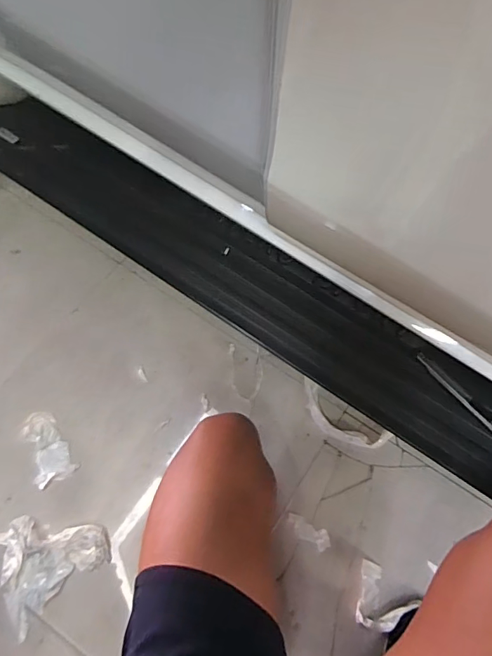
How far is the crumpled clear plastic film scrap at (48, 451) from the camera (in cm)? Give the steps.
Edge pixels: (32, 413), (59, 480)
Actual size ~ 13.9 cm
Size in the image = sqrt((59 - 32)**2 + (480 - 413)**2) = 72 px
Focal length ~ 450 px
Depth = focal length * actual size / size in the image = 450 * 13.9 / 72 = 86.9 cm
